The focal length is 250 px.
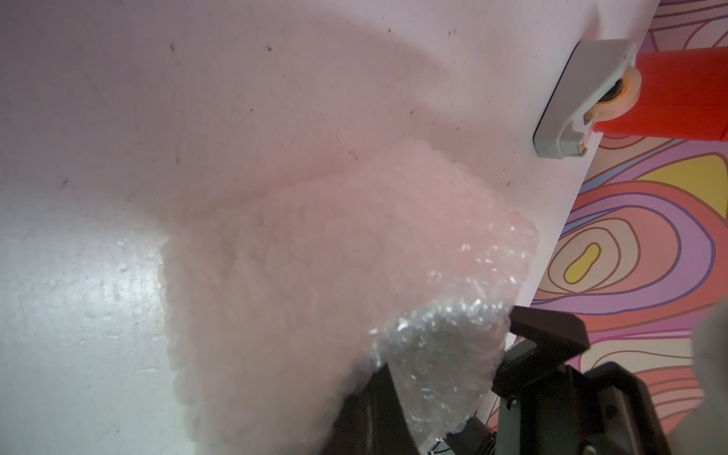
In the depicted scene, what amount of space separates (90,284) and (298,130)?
0.102 meters

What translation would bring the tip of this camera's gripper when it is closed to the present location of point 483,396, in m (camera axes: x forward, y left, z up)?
(0.022, -0.055, -0.024)

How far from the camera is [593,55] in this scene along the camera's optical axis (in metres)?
0.271

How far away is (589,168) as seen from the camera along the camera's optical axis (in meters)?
0.520

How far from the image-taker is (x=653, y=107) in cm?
34.4

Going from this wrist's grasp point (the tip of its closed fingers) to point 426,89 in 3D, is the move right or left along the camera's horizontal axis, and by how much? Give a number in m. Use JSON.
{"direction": "right", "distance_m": 0.041}

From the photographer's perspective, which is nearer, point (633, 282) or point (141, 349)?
point (141, 349)

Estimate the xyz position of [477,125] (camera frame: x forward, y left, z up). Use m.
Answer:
(0.216, -0.096, 0.078)

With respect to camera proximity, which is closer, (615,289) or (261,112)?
(261,112)

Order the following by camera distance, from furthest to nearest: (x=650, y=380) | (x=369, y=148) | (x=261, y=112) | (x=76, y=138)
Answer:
(x=650, y=380), (x=369, y=148), (x=261, y=112), (x=76, y=138)

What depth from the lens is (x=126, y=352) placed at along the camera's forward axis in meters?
0.114

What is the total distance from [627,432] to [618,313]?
0.540 m

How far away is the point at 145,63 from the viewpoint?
3.41 inches

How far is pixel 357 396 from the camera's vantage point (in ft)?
0.235

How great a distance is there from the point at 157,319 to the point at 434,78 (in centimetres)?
19.9

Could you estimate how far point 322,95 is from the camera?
0.126m

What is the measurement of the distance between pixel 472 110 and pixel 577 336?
0.159 metres

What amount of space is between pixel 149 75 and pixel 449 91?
0.168 metres

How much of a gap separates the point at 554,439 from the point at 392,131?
0.585 ft

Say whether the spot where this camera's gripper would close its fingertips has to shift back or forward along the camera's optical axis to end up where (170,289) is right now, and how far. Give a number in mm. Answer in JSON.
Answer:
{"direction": "forward", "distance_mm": 20}

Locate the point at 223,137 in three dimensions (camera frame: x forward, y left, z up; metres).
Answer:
(0.108, 0.060, 0.034)

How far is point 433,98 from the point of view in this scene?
173 millimetres

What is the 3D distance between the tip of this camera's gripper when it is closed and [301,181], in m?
0.088

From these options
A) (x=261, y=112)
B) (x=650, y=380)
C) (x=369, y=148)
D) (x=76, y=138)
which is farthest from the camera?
(x=650, y=380)

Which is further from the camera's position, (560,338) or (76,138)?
(560,338)

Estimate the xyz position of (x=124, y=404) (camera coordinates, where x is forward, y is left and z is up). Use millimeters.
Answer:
(121, 114, -81)

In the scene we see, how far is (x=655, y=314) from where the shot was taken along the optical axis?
451 mm
